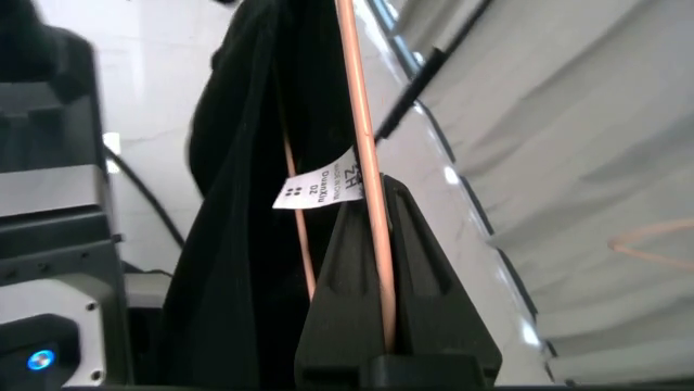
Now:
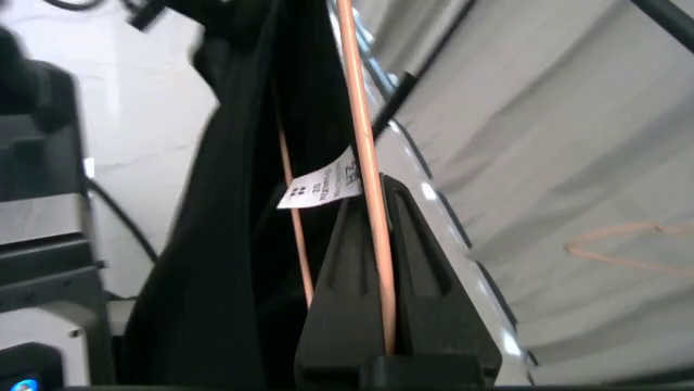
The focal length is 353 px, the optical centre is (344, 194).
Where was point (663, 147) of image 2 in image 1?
out of view
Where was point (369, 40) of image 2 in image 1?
[394, 16]
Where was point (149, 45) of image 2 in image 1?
[173, 16]
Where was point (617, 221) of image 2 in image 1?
[653, 212]
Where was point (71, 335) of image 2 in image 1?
[87, 308]
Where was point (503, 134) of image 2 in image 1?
[533, 117]
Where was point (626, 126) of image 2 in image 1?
[671, 111]
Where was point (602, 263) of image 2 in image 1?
[633, 256]
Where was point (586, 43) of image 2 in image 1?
[632, 19]
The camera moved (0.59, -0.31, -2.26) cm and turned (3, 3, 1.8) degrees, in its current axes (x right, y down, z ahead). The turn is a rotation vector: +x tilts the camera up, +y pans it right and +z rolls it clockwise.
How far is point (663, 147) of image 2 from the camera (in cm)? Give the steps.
Same point in image 1: out of view, so can't triangulate
Depth by eye ≈ 106.0 cm
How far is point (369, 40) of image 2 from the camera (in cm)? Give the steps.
Same point in image 1: (394, 16)
Lens distortion: small
Corrected for the turn = (394, 16) rotated by (-3, -3, -1.8) degrees = (369, 38)
Shift in y = 38 − 40 = -2 px, too small to triangulate
Depth by eye ≈ 214.4 cm
